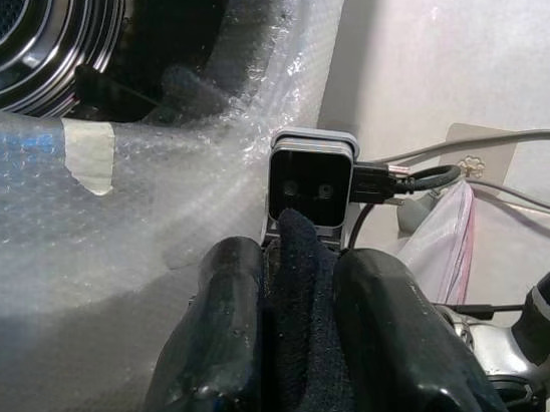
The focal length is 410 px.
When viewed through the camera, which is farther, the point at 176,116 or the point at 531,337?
the point at 176,116

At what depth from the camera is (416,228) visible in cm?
57.8

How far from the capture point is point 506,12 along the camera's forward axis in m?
0.530

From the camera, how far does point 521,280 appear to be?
0.548m

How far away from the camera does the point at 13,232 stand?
22.8cm

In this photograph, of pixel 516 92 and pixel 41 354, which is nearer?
pixel 41 354

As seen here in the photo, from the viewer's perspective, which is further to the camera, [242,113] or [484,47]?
[484,47]

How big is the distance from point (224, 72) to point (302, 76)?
78mm

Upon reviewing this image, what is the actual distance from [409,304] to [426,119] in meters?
0.571

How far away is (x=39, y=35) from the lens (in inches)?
27.92

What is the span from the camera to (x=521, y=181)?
0.537 meters

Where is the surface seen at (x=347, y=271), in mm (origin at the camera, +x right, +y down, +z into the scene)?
(15, 13, 83)

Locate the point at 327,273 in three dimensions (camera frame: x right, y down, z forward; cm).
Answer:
(1.2, 1.6, 9.5)

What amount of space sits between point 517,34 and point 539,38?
0.025 m

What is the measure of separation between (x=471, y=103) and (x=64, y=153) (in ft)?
1.690

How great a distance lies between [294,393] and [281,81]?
360mm

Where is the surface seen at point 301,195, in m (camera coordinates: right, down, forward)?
(0.013, -0.005, 0.207)

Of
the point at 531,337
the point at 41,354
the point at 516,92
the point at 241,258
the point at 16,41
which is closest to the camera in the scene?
the point at 241,258

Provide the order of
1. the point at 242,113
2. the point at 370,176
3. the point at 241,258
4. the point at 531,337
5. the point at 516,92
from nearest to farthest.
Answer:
1. the point at 241,258
2. the point at 370,176
3. the point at 531,337
4. the point at 242,113
5. the point at 516,92

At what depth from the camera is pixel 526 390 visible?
0.298m

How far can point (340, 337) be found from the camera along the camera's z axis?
3.19 inches

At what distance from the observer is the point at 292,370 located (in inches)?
3.08

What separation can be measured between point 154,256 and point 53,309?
8.2 cm
